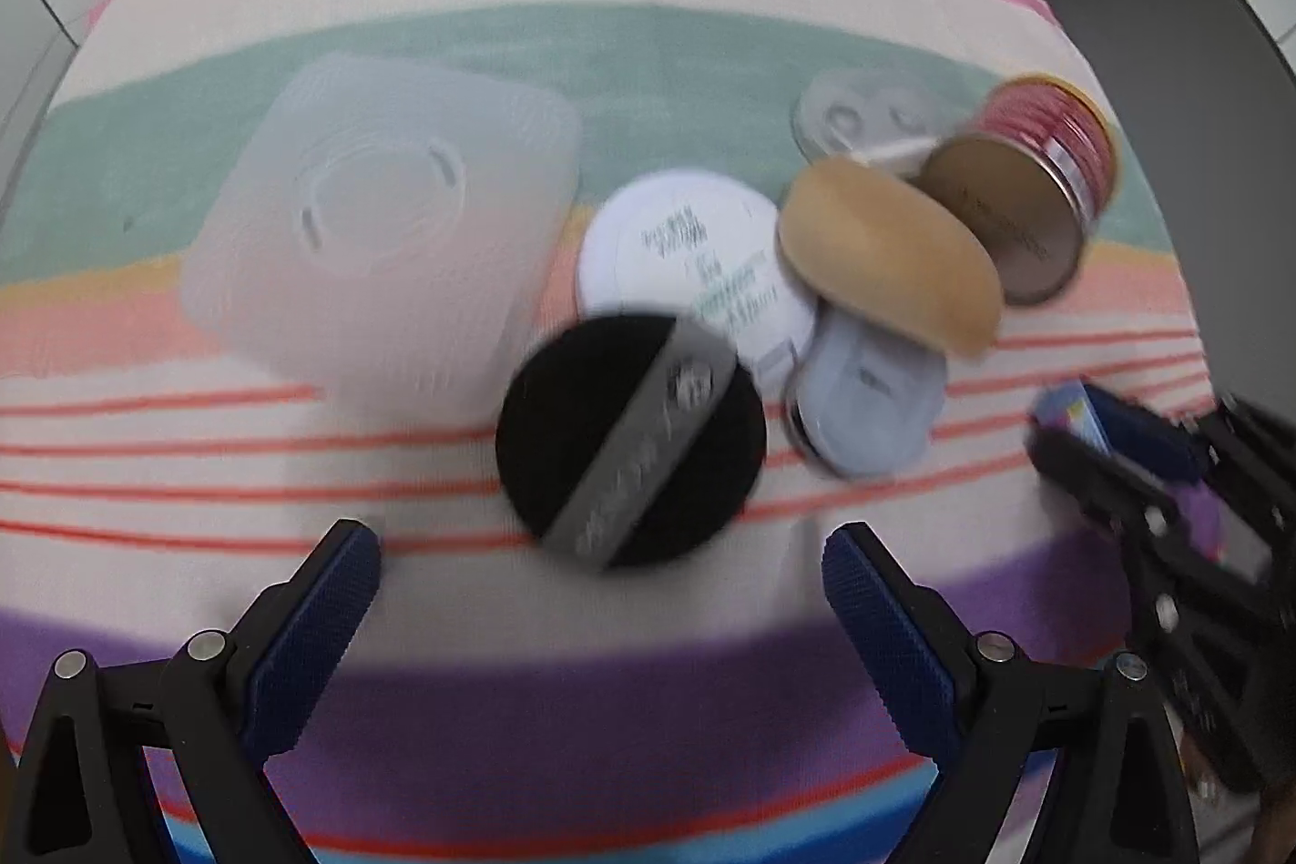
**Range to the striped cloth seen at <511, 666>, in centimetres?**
The camera is separated from the striped cloth seen at <511, 666> by 11.1 centimetres.

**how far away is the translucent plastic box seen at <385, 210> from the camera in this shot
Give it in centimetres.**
The range from the camera to the translucent plastic box seen at <385, 210> is 13.0 centimetres.

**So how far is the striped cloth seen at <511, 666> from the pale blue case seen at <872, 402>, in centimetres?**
A string stretched from the striped cloth seen at <511, 666> to the pale blue case seen at <872, 402> would measure 10.2 centimetres.

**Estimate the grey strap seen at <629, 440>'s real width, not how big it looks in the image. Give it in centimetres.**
In reality, the grey strap seen at <629, 440> is 1.4 centimetres wide.

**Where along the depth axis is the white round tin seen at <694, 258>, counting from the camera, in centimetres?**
The range from the camera to the white round tin seen at <694, 258> is 12.1 centimetres.

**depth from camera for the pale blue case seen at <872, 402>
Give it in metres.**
The depth of the pale blue case seen at <872, 402> is 0.120 metres.

